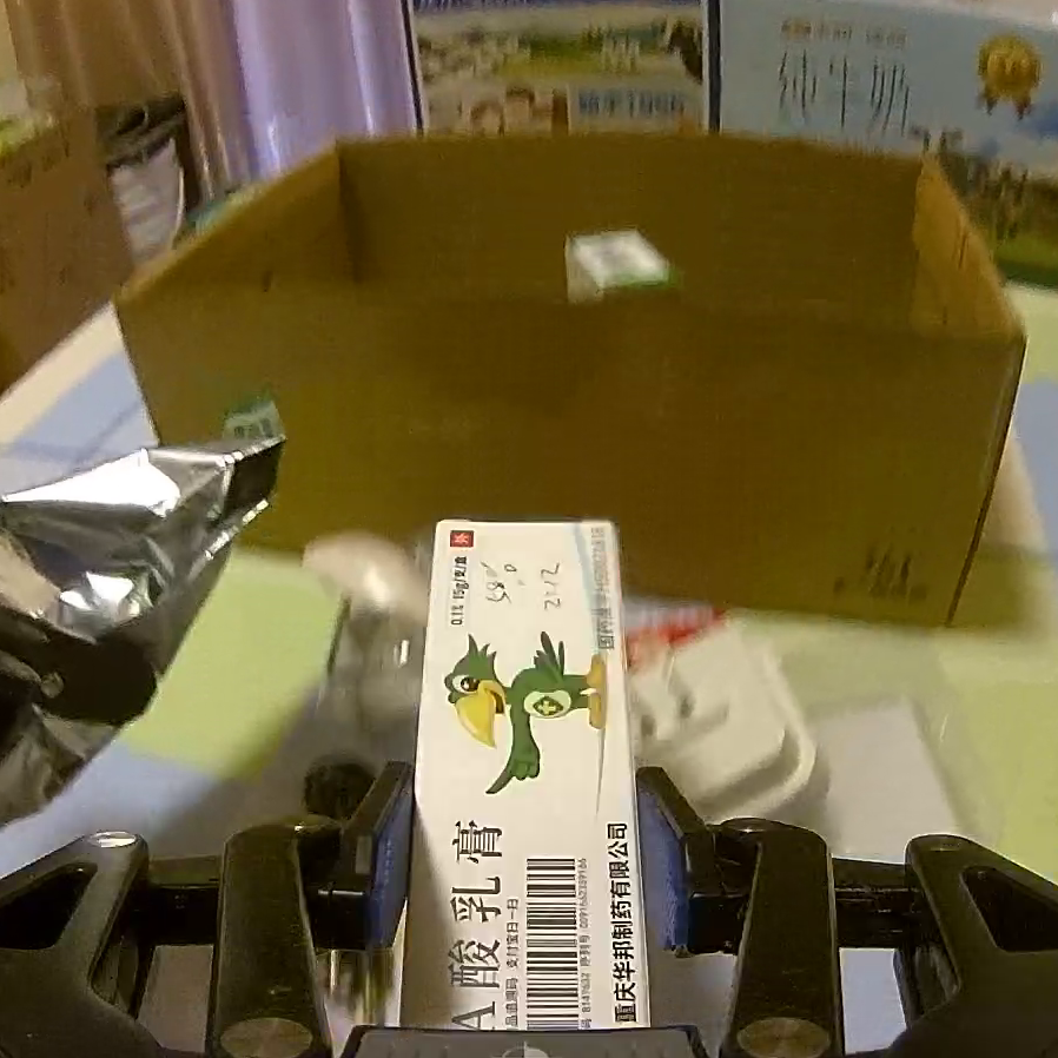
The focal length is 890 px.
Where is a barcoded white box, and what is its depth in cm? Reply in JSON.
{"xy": [522, 884], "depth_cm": 12.5}
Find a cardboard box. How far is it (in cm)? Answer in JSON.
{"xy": [784, 427], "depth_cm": 28.0}
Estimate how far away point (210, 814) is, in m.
0.284
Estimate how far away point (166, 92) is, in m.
1.513
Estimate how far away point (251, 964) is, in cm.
6.7
